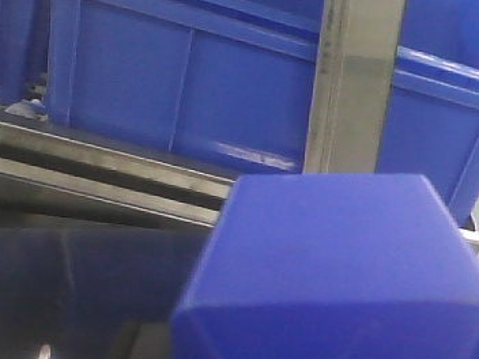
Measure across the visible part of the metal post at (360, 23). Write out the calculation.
Physical span ≈ 6.1 cm
Edge pixels: (323, 19), (399, 29)
Span in pixels = √((399 − 323)² + (29 − 19)²) = 77 px
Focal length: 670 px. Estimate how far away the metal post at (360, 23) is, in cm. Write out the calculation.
Depth = focal length × physical span / span in pixels = 670 × 6.1 / 77 = 53.1 cm
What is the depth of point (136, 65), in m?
0.632
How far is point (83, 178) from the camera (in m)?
0.643
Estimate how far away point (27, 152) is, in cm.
64.1
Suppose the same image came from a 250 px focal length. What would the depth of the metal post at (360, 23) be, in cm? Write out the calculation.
Depth = focal length × physical span / span in pixels = 250 × 6.1 / 77 = 19.8 cm
